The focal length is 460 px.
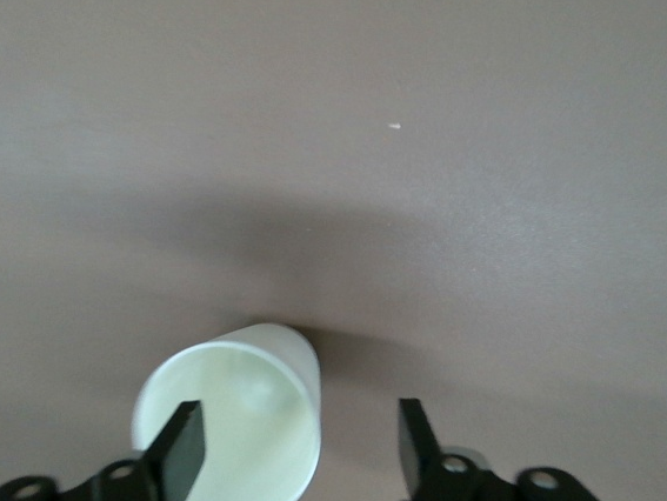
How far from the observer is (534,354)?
0.786ft

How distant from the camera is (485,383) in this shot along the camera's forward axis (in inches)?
9.59

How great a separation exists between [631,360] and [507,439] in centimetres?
7.5

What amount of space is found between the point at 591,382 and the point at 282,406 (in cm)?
16.4

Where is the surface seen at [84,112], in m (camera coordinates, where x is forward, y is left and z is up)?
(0.265, 0.147, 0.082)

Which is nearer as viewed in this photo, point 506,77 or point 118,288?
point 506,77

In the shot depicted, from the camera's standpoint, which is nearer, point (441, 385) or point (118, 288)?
point (441, 385)

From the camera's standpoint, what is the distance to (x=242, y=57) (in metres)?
0.251

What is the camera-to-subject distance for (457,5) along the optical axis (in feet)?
0.771

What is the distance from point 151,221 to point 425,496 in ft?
0.725

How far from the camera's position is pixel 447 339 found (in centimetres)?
24.5

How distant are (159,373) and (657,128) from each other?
10.29 inches

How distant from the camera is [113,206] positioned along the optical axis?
26.6 cm

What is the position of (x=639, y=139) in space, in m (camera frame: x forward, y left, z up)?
(0.227, -0.153, 0.056)

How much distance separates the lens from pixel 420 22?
23.8 cm

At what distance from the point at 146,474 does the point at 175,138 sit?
19.6cm

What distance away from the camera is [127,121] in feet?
0.860

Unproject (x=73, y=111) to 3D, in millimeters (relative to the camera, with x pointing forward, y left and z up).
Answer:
(266, 154, 83)

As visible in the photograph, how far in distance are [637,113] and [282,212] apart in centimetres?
18.8

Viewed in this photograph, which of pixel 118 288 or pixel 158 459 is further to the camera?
pixel 118 288

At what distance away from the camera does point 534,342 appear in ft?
0.785

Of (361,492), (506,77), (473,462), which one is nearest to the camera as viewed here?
(473,462)

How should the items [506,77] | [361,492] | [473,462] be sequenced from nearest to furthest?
[473,462], [506,77], [361,492]
